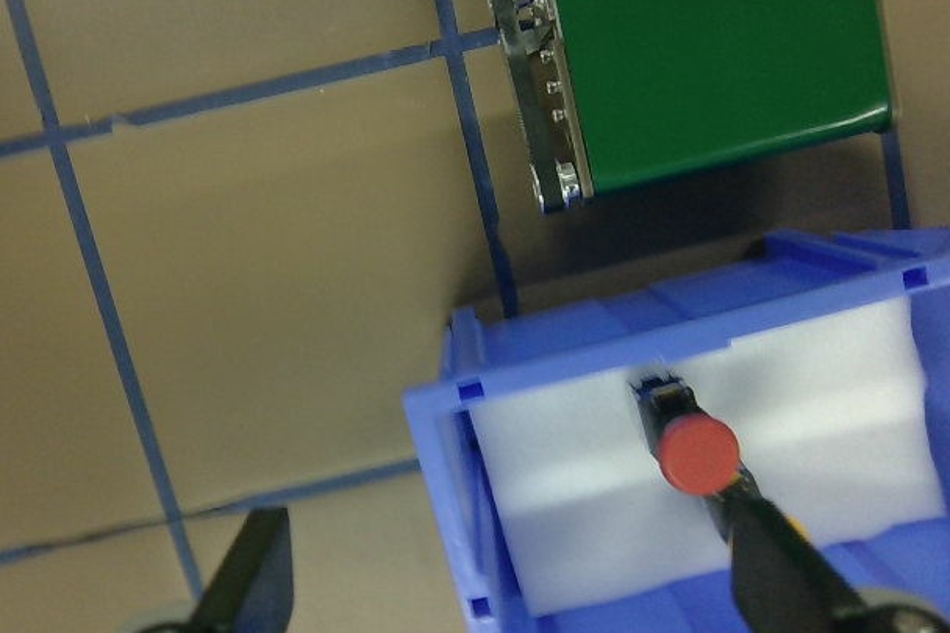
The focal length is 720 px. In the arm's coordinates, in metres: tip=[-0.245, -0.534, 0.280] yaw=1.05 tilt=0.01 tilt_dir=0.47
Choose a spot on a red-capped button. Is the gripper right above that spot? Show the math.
Red-capped button: pixel (697, 446)
Going straight down, the gripper lands at: (477, 352)
Gap right in the image ~ 0.104 m
Gap up in the image ~ -0.049 m
Image right, in the arm's axes = (cos(yaw), sin(yaw)) = (cos(1.05), sin(1.05)) = (0.498, 0.867)
Image up, in the arm's axes = (-sin(yaw), cos(yaw)) = (-0.867, 0.498)
Move = gap right * image right + gap up * image up = 0.104 * (0.498, 0.867) + (-0.049) * (-0.867, 0.498) = (0.094, 0.066) m
New position = tip + move = (-0.245, -0.534) + (0.094, 0.066) = (-0.151, -0.468) m
Distance to move = sqrt(0.094**2 + 0.066**2) = 0.115 m
Lined up (within 0.02 m)? 0.115 >= 0.02, so no
